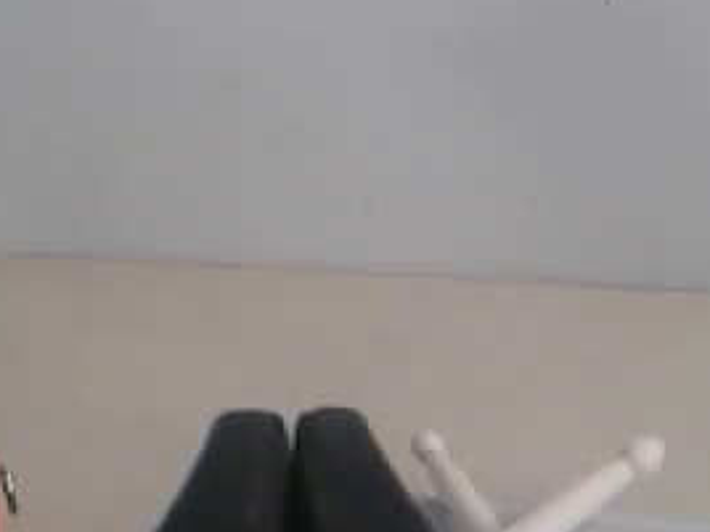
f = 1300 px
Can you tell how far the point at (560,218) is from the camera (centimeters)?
72.0
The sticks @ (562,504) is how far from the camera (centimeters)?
49.7
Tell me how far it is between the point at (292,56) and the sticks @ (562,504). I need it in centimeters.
33.7
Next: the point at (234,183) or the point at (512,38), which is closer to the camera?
point at (512,38)
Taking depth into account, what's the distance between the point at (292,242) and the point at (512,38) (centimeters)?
20.0
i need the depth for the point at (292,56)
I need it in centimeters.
73.9
